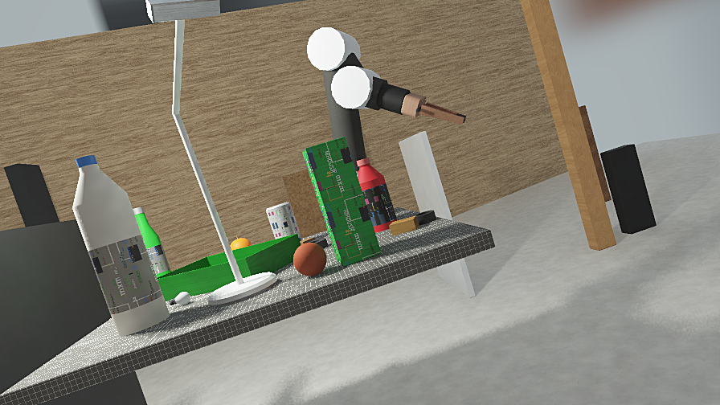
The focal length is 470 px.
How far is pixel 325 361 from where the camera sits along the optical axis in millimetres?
2185

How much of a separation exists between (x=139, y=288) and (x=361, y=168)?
1.703 feet

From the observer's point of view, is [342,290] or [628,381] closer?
[342,290]

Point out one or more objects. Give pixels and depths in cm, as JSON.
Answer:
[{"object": "box", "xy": [341, 202], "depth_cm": 79.2}, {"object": "bottle", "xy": [117, 251], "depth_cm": 79.3}, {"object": "bin", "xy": [223, 272], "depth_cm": 94.0}, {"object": "can", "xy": [283, 220], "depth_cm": 122.8}]

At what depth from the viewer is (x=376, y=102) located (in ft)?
4.10

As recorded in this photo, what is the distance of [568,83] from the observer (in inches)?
96.52

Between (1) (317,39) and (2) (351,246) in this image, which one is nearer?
(2) (351,246)

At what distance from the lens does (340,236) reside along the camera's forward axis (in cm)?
79.3

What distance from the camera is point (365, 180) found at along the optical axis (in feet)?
3.48

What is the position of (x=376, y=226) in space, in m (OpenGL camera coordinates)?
(0.037, -0.054, -1.068)

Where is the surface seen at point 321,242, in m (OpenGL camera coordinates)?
(-0.089, -0.091, -1.075)

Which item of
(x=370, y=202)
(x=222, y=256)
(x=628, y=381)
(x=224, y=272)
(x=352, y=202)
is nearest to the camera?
(x=352, y=202)

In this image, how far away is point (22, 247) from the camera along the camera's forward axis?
1064mm

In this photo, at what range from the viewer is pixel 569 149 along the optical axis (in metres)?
2.48

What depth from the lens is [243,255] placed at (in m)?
1.15

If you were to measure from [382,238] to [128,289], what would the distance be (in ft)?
1.56

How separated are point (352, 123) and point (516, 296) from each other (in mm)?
1382

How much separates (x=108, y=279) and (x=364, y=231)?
43.7 cm
